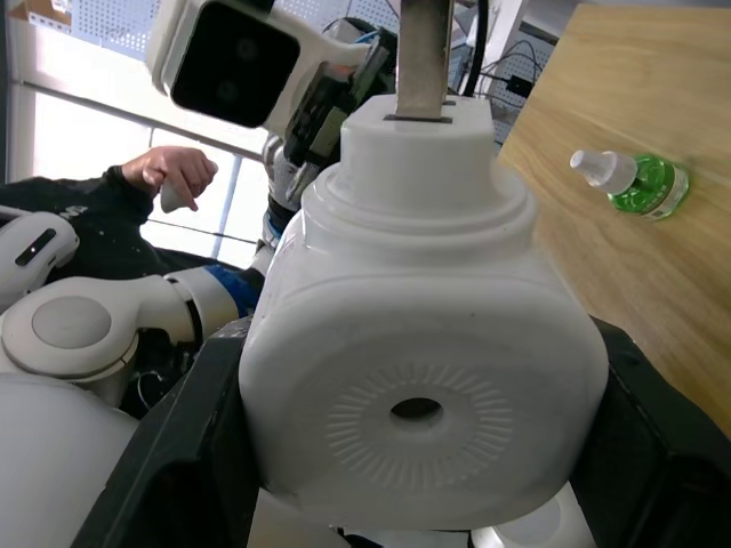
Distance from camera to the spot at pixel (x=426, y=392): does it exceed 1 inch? Yes.
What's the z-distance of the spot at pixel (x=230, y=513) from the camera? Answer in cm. 7 centimeters.
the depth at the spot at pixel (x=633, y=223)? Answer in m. 0.36 meters.
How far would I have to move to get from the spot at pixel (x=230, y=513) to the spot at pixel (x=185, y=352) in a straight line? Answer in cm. 26 centimeters.
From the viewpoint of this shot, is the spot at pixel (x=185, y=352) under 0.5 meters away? Yes.
